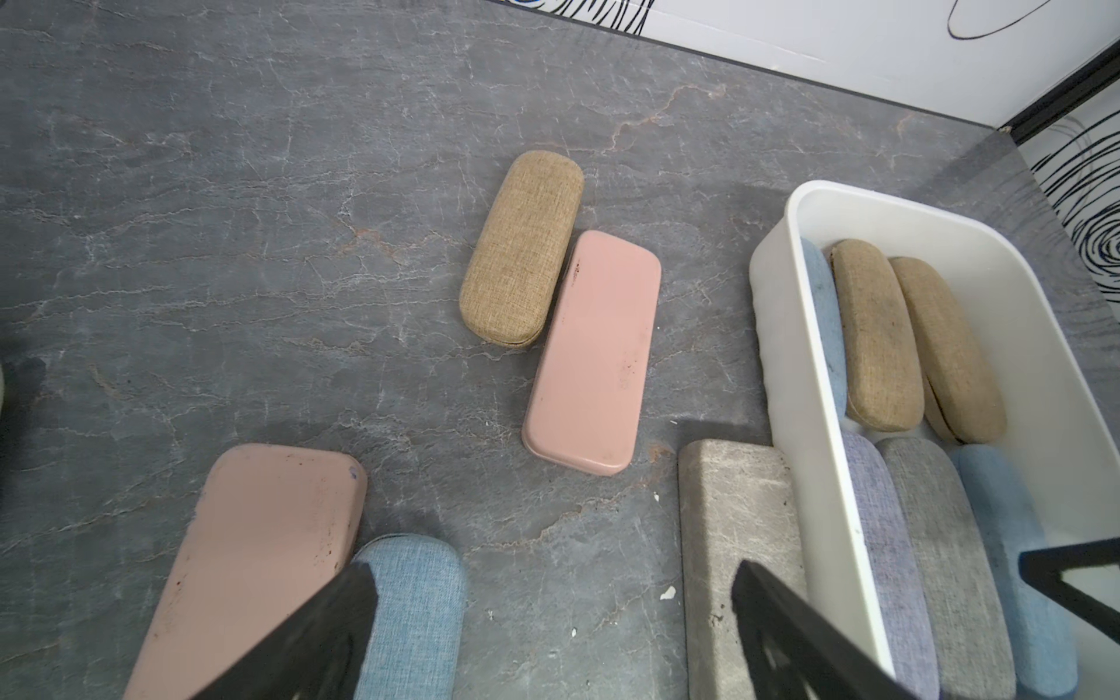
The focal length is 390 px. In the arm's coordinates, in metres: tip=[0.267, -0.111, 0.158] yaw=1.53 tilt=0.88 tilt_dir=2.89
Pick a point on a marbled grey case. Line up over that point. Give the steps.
Marbled grey case: pixel (726, 532)
Going straight down, the gripper lands at: (492, 546)
Gap right in the picture ≈ 0.135 m
Gap up in the picture ≈ 0.007 m
Picture right, in the arm's axes = (cos(yaw), sin(yaw)) = (cos(1.53), sin(1.53)) = (0.041, 0.999)
Picture up, in the arm's axes = (-sin(yaw), cos(yaw)) = (-0.999, 0.041)
Move = gap right × picture right + gap up × picture up = 0.135 × (0.041, 0.999) + 0.007 × (-0.999, 0.041) = (-0.001, 0.135) m
Target = tip + move = (0.267, -0.111) + (-0.001, 0.135) = (0.266, 0.024) m
Distance to move = √((-0.001)² + 0.135²) = 0.135 m
Lined up already (within 0.02 m)? 0.135 ≥ 0.02, so no
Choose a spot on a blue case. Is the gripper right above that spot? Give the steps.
Blue case: pixel (418, 606)
Going straight down, the gripper lands at: (492, 546)
Gap right in the picture ≈ -0.037 m
Gap up in the picture ≈ -0.023 m
Picture right, in the arm's axes = (cos(yaw), sin(yaw)) = (cos(1.53), sin(1.53)) = (0.041, 0.999)
Picture up, in the arm's axes = (-sin(yaw), cos(yaw)) = (-0.999, 0.041)
Move = gap right × picture right + gap up × picture up = -0.037 × (0.041, 0.999) + (-0.023) × (-0.999, 0.041) = (0.021, -0.038) m
Target = tip + move = (0.267, -0.111) + (0.021, -0.038) = (0.288, -0.149) m
Distance to move = √(0.021² + (-0.038)²) = 0.043 m
Lined up (within 0.02 m)? 0.043 ≥ 0.02, so no
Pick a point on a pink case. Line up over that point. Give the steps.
Pink case: pixel (594, 351)
Going straight down, the gripper lands at: (492, 546)
Gap right in the picture ≈ 0.058 m
Gap up in the picture ≈ 0.110 m
Picture right, in the arm's axes = (cos(yaw), sin(yaw)) = (cos(1.53), sin(1.53)) = (0.041, 0.999)
Picture up, in the arm's axes = (-sin(yaw), cos(yaw)) = (-0.999, 0.041)
Move = gap right × picture right + gap up × picture up = 0.058 × (0.041, 0.999) + 0.110 × (-0.999, 0.041) = (-0.108, 0.062) m
Target = tip + move = (0.267, -0.111) + (-0.108, 0.062) = (0.159, -0.049) m
Distance to move = √((-0.108)² + 0.062²) = 0.125 m
Lined up already (within 0.02 m)? 0.125 ≥ 0.02, so no
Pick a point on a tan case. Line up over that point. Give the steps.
Tan case: pixel (522, 249)
Going straight down, the gripper lands at: (492, 546)
Gap right in the picture ≈ 0.007 m
Gap up in the picture ≈ 0.175 m
Picture right, in the arm's axes = (cos(yaw), sin(yaw)) = (cos(1.53), sin(1.53)) = (0.041, 0.999)
Picture up, in the arm's axes = (-sin(yaw), cos(yaw)) = (-0.999, 0.041)
Move = gap right × picture right + gap up × picture up = 0.007 × (0.041, 0.999) + 0.175 × (-0.999, 0.041) = (-0.175, 0.014) m
Target = tip + move = (0.267, -0.111) + (-0.175, 0.014) = (0.092, -0.097) m
Distance to move = √((-0.175)² + 0.014²) = 0.176 m
Lined up already (within 0.02 m)? 0.176 ≥ 0.02, so no
